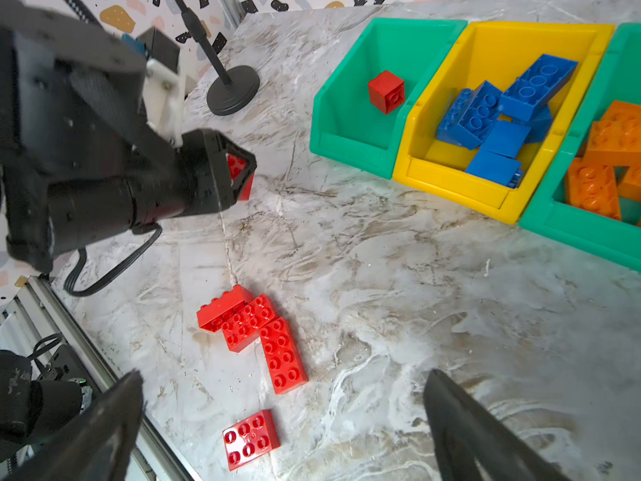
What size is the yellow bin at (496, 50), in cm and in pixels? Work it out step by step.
Physical size ~ 18.3 cm
Edge pixels: (451, 200), (535, 23)
Apparent size = sqrt((535 - 451)**2 + (200 - 23)**2) = 196 px
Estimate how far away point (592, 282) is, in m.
0.24
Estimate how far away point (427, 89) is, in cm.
29.6
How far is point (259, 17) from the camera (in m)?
0.68
